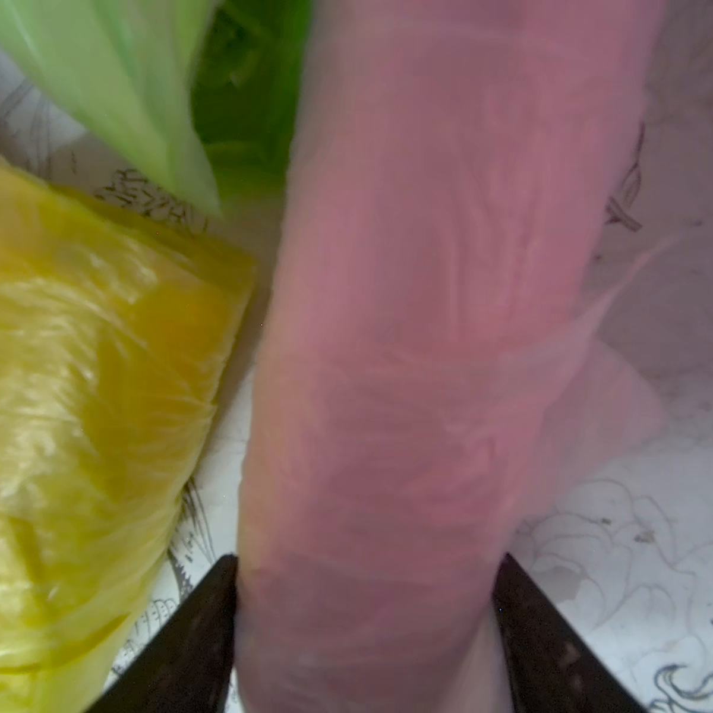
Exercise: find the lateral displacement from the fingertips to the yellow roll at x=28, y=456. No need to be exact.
6 cm to the left

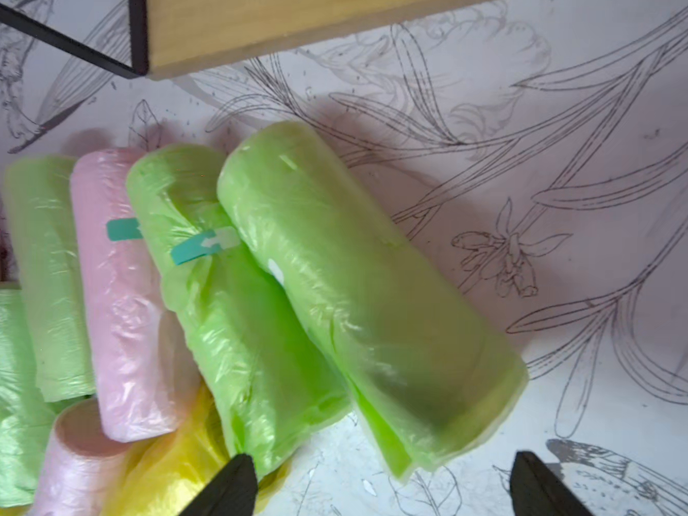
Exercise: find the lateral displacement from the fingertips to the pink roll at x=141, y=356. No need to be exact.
12 cm to the left

